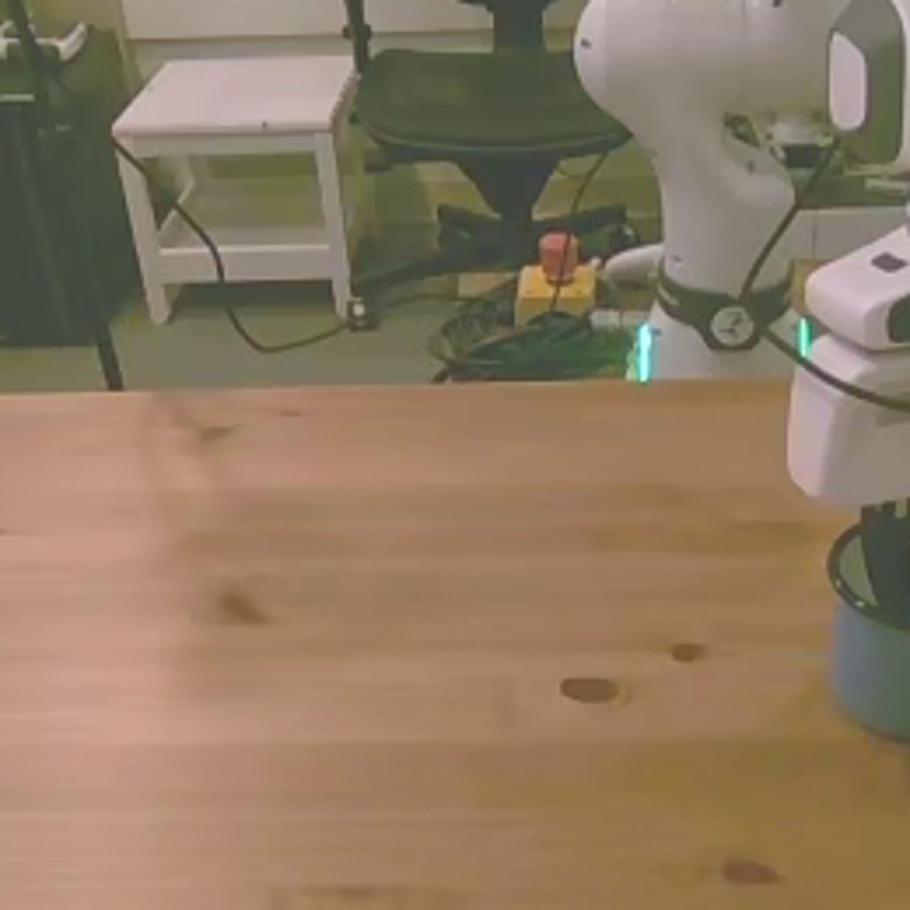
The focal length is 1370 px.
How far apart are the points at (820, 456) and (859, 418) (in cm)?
2.4
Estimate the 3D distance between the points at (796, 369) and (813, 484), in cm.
5.5
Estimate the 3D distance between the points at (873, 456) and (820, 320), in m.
0.067
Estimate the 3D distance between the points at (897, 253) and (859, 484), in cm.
10.6
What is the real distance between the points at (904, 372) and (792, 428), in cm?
5.9
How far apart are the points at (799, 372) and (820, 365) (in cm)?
1.8
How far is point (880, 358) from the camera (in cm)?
59.6
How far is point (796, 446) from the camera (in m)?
0.634
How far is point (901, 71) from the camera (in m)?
0.610
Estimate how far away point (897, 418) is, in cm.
61.9
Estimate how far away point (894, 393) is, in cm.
61.6
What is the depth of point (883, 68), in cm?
61.5
